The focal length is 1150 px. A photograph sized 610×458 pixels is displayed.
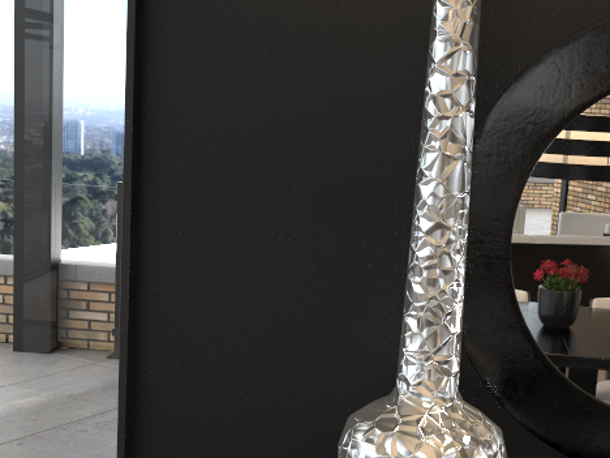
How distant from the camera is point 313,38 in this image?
8.60 ft

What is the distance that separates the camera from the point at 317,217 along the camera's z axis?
2.66 m

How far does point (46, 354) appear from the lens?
279cm

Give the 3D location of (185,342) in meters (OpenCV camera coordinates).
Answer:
(-0.28, 0.27, 2.74)

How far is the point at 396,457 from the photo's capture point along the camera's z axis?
2157mm

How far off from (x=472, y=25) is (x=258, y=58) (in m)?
0.63

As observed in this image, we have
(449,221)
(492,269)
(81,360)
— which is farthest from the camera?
(81,360)

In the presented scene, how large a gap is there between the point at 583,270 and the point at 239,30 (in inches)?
37.1

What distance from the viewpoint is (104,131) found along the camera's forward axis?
2.71 m

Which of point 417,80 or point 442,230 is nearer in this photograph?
point 442,230

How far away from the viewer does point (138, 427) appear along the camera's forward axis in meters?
2.78

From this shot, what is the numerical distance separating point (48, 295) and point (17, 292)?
0.25 feet

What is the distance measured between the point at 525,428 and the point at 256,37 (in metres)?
1.08

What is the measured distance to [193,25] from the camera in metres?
2.66

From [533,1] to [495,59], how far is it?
144 millimetres

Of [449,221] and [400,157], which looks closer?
[449,221]

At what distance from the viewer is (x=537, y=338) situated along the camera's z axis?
260 cm

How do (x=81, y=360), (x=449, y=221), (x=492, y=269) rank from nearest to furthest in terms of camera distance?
1. (x=449, y=221)
2. (x=492, y=269)
3. (x=81, y=360)

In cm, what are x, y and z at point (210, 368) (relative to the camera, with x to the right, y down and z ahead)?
(-23, 33, 274)

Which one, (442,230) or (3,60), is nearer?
(442,230)

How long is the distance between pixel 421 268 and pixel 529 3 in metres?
0.70

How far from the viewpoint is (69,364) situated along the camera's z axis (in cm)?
278

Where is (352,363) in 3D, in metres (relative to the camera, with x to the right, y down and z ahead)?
(0.11, 0.32, 2.69)
